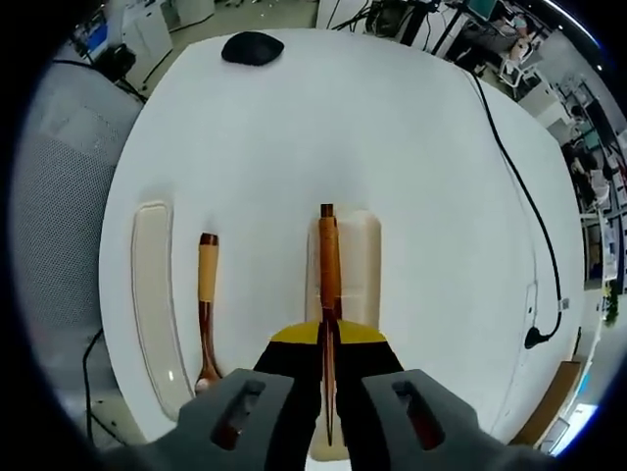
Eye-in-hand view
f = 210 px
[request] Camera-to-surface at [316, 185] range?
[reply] Around 17.5 centimeters.
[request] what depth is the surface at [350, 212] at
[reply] I'd estimate 16.8 centimeters.
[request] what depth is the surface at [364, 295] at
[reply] Estimated at 15.2 centimeters.
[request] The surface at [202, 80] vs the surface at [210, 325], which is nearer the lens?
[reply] The nearer one is the surface at [210, 325].
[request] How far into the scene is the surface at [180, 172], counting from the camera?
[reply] It's about 16.5 centimeters away.
